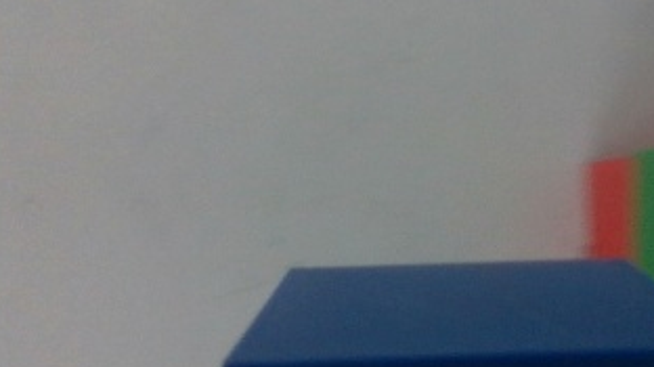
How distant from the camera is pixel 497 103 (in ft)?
1.006

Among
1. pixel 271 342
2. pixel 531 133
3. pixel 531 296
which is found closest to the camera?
pixel 271 342

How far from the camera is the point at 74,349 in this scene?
31.4 centimetres

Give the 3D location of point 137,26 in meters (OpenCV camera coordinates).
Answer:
(-0.059, -0.050, 0.314)

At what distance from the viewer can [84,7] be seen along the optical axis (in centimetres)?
31.4

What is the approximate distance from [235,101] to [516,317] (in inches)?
7.91

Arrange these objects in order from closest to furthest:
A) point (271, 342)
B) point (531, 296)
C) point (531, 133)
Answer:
1. point (271, 342)
2. point (531, 296)
3. point (531, 133)

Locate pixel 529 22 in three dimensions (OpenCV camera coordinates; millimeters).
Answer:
(66, -53, 306)

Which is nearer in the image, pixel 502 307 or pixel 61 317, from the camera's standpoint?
pixel 502 307

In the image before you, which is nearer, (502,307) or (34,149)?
(502,307)

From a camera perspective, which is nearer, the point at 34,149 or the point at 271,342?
the point at 271,342

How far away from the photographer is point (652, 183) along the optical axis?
239mm

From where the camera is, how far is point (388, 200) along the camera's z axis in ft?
1.013

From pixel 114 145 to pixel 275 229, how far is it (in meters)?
0.057

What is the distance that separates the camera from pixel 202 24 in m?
0.313

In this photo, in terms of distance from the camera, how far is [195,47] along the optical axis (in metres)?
0.313

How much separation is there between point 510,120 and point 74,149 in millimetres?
139

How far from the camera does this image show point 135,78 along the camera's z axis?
313 millimetres

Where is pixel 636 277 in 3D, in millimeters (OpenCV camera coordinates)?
(50, 15, 148)

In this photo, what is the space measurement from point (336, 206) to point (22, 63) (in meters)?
0.107

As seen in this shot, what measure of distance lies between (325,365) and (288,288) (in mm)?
51

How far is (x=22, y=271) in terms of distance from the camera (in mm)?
315

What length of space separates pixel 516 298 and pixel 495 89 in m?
0.180
